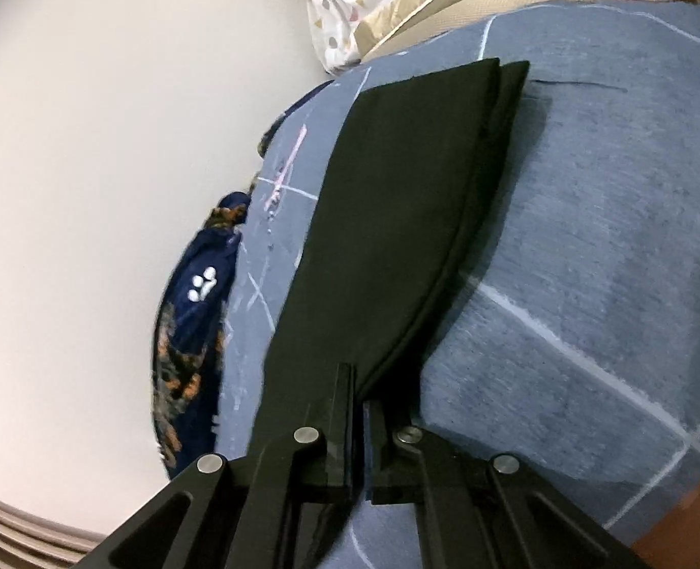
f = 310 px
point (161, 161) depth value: 53.8 centimeters
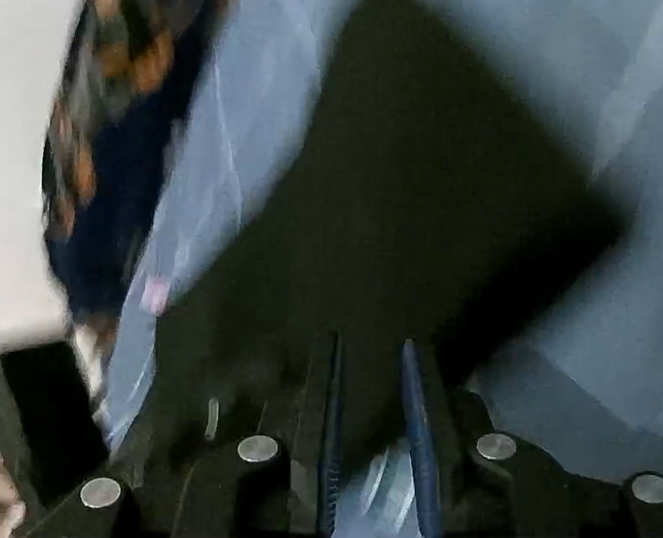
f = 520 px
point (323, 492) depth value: 7.4 centimeters
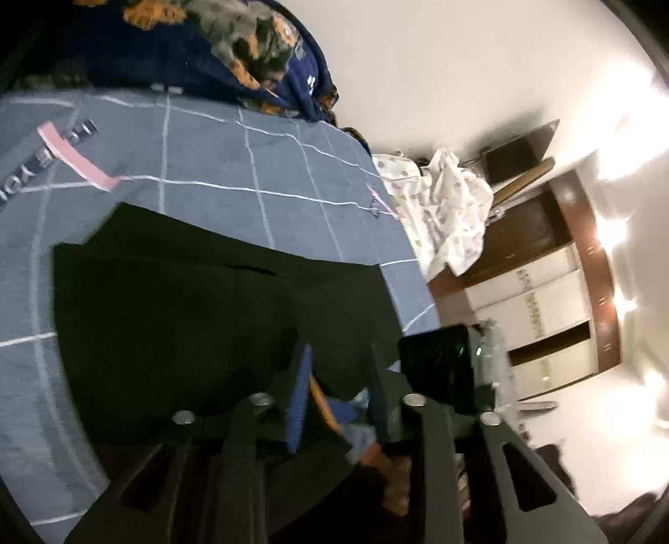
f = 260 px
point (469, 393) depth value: 17.8 centimeters
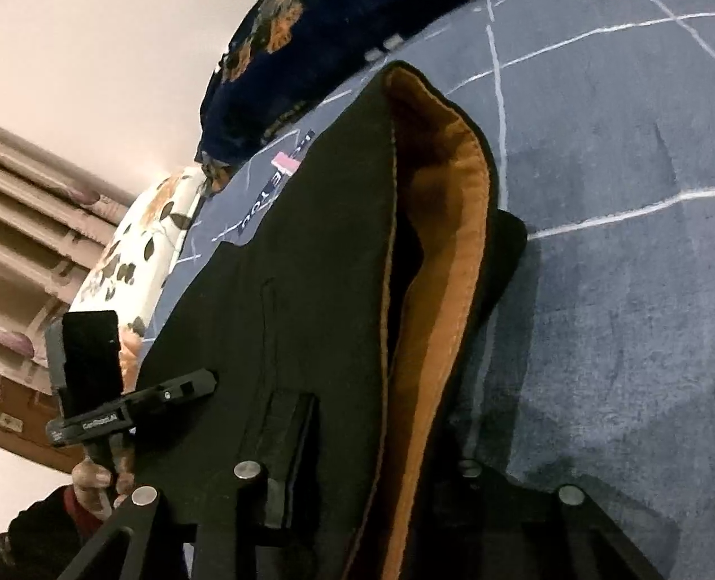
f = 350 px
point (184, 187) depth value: 71.1 centimeters
